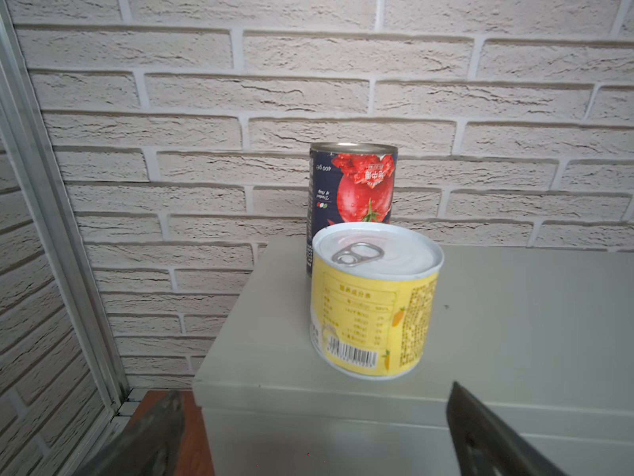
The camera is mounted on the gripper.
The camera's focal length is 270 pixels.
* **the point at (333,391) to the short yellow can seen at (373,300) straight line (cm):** 5.3
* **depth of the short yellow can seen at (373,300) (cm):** 13.2
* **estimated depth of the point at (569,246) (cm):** 47.1
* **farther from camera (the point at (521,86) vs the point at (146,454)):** point at (521,86)
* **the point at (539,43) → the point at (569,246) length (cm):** 31.4
